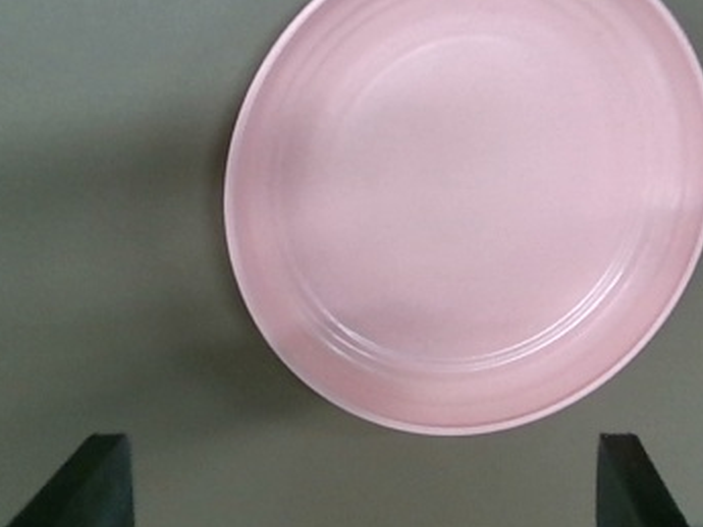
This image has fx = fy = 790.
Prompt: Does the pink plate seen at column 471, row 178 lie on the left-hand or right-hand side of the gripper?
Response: right

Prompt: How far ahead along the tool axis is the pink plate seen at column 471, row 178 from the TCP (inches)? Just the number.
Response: 6.3

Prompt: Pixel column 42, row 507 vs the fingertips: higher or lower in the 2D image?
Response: lower

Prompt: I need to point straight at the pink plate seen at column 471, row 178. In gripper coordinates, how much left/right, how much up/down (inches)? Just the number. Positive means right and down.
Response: [1.3, -1.5]

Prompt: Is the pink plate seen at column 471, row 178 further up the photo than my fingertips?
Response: yes

